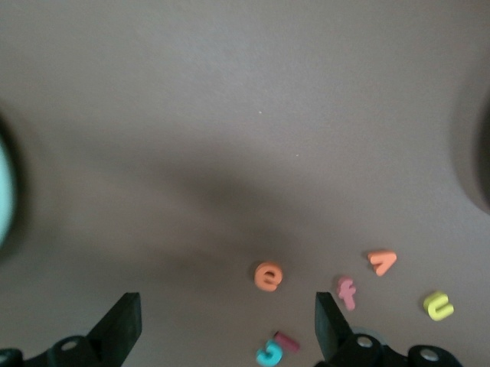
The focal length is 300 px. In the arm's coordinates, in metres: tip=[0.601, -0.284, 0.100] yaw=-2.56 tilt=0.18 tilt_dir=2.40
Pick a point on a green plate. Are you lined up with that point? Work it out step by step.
Green plate: at (7, 191)
Spot straight below the gripper: (230, 223)
Gap right in the image ≈ -0.176 m
Gap up in the image ≈ 0.042 m
Image right, in the arm's axes = (cos(yaw), sin(yaw)) = (cos(-2.56), sin(-2.56)) = (-0.836, -0.549)
Image up, in the arm's axes = (-sin(yaw), cos(yaw)) = (0.549, -0.836)
Move = gap right × image right + gap up × image up = -0.176 × (-0.836, -0.549) + 0.042 × (0.549, -0.836) = (0.170, 0.062) m
Goal = tip + move = (0.601, -0.284) + (0.170, 0.062) = (0.771, -0.222) m
Length of the move = √(0.170² + 0.062²) = 0.181 m
Lined up (within 0.02 m)? 0.181 ≥ 0.02, so no
